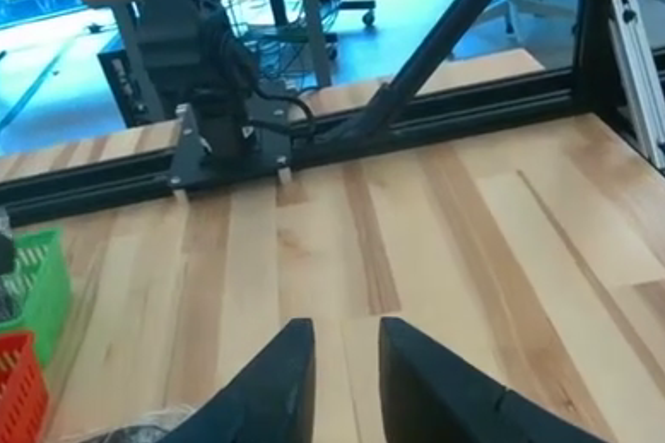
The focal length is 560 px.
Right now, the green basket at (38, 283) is 35.7 centimeters from the gripper tips.
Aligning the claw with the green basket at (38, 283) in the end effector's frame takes 20.4 centimeters left and 10.7 centimeters down.
